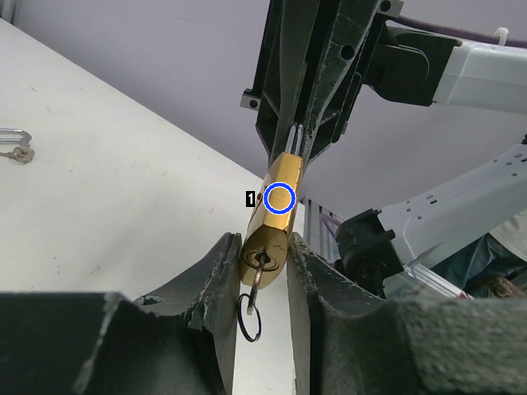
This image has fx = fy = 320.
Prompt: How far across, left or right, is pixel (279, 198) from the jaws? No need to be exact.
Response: 6 millimetres right

